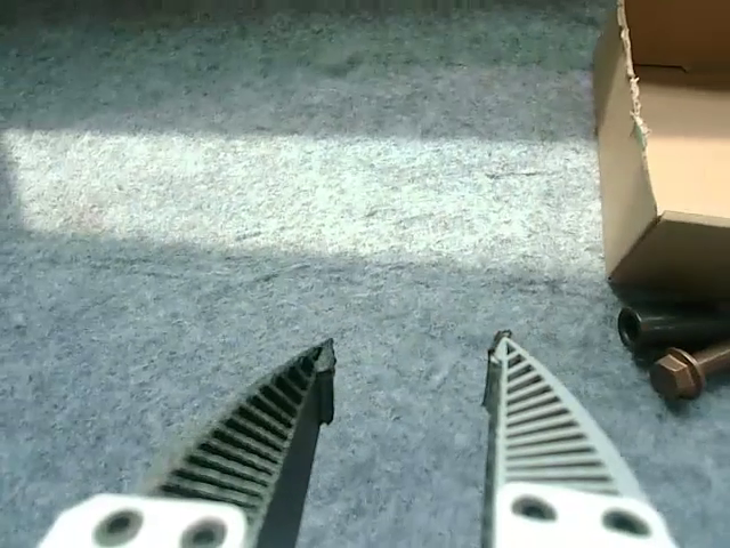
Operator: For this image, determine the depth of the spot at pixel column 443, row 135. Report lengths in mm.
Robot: Its depth is about 281 mm.
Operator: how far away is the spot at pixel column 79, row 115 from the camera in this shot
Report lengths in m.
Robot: I'd say 0.301 m.
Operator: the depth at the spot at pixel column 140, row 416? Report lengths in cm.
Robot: Depth: 21.1 cm.
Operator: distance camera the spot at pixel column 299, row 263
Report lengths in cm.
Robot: 24.4 cm or so.
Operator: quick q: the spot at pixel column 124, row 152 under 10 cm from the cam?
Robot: No.
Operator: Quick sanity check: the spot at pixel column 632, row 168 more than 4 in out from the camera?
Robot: Yes.
